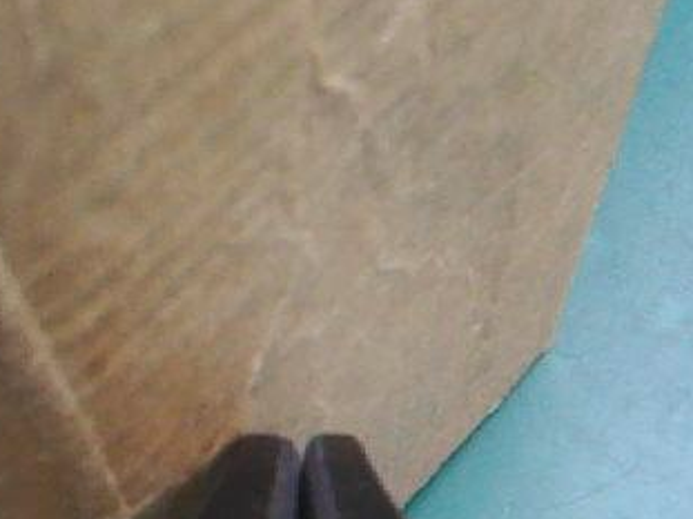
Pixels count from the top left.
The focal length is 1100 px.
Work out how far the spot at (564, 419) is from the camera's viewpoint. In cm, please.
22.4 centimeters.
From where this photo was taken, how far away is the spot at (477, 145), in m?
Depth: 0.137 meters.
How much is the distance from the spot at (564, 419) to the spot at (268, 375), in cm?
About 11.8 centimeters, straight-line.
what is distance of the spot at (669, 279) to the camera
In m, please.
Somewhere near 0.236 meters.
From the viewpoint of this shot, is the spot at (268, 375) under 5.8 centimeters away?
no
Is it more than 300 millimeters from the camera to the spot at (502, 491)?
no
